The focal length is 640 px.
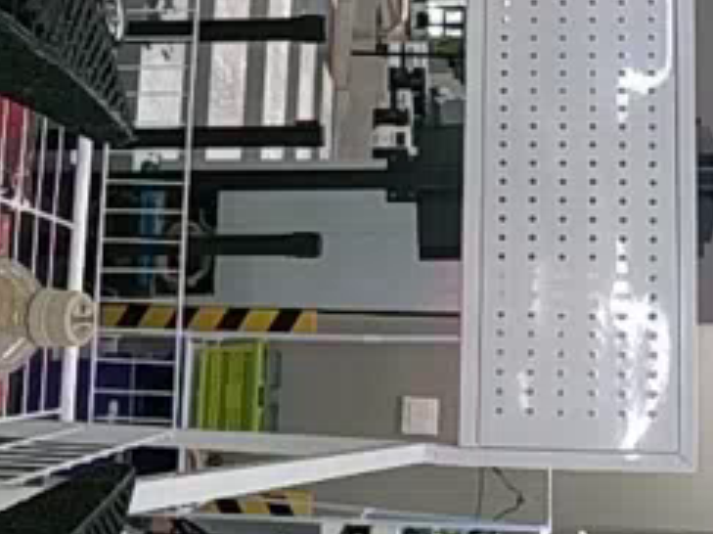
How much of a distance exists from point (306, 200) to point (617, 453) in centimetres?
193.3

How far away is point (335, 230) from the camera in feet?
7.545

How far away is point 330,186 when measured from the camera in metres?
1.504

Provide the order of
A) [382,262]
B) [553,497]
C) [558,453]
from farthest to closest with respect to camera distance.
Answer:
[382,262] → [553,497] → [558,453]

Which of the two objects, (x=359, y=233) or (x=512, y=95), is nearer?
(x=512, y=95)

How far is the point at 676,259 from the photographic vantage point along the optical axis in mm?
513

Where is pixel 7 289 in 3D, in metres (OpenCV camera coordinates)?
(-0.181, 0.012, 0.337)

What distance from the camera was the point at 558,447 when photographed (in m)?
0.502

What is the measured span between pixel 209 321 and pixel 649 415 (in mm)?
1928

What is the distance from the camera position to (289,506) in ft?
6.888

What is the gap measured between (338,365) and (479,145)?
1725 millimetres

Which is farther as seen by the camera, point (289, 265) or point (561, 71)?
point (289, 265)

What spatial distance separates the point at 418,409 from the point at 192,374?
29.34 inches

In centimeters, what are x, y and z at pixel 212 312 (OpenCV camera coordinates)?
(-50.6, 16.3, 227.8)

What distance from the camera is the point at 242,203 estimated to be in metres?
2.397

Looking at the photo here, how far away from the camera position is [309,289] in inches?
89.44

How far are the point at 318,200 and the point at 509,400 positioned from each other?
187.8cm

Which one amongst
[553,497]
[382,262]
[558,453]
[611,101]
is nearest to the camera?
[558,453]

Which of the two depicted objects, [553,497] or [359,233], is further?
[359,233]

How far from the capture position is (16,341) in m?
0.339

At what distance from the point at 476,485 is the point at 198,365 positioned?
98.1cm

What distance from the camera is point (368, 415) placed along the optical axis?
7.069 feet

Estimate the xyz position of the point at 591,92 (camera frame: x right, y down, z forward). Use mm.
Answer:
(201, -149, 541)
